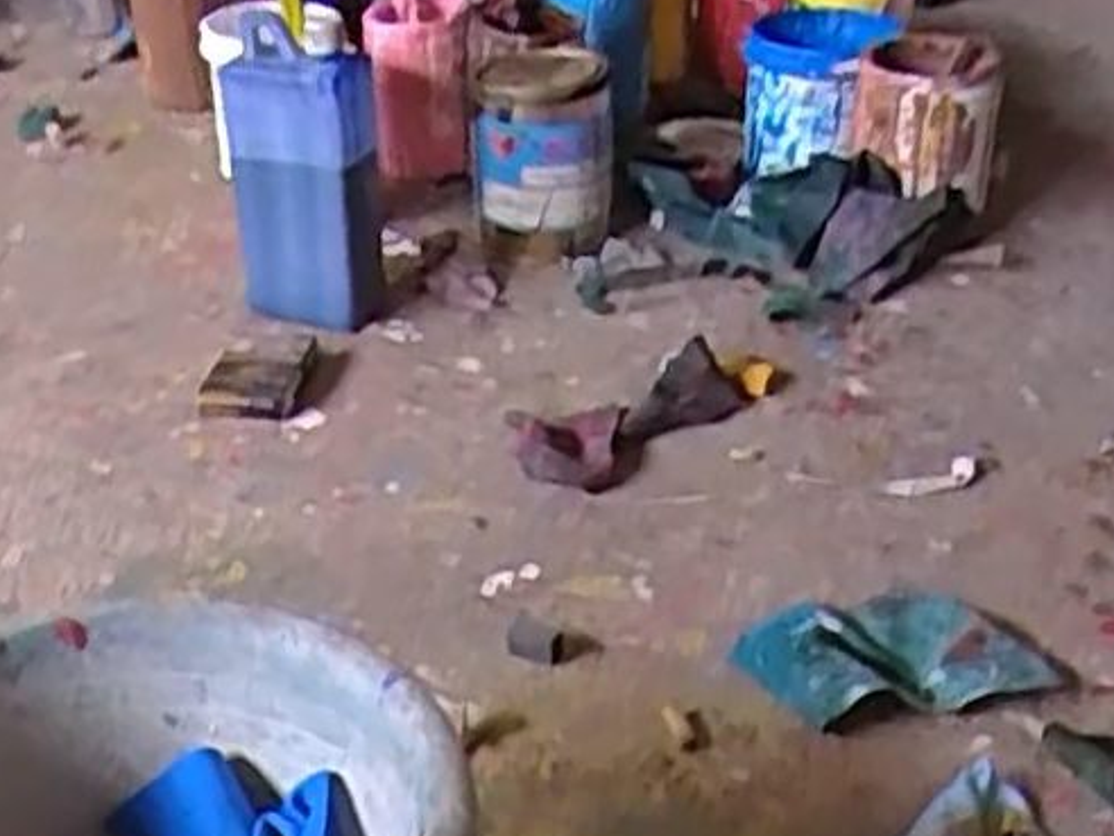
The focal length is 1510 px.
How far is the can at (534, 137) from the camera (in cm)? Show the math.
Edges: (562, 45), (564, 253)
True size ≈ 16.5 cm
Apparent size = sqrt((564 - 562)^2 + (253 - 45)^2) = 208 px
Distance from the camera = focal length * true size / apparent size = 1510 * 16.5 / 208 = 119.8 cm
